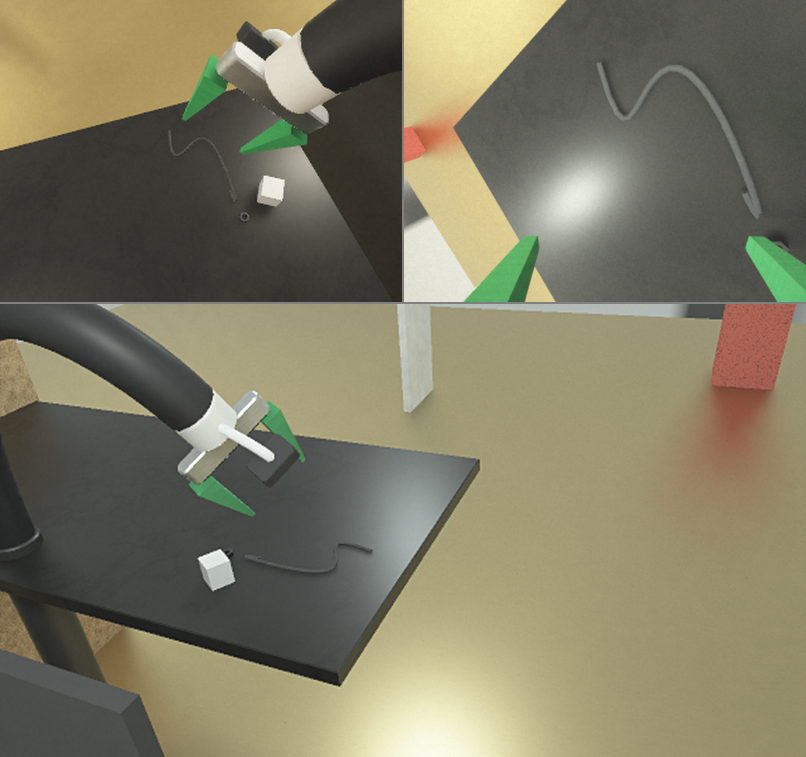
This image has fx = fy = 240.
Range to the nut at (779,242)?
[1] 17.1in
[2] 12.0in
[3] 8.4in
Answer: 3
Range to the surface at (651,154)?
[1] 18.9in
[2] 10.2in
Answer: 2
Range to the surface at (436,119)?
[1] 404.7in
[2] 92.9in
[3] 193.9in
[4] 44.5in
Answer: 2
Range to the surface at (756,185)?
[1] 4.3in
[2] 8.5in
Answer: 2
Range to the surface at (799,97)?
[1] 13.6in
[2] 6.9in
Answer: 2
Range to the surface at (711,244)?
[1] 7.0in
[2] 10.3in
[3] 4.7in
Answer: 2
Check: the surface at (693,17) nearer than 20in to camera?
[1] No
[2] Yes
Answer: 2
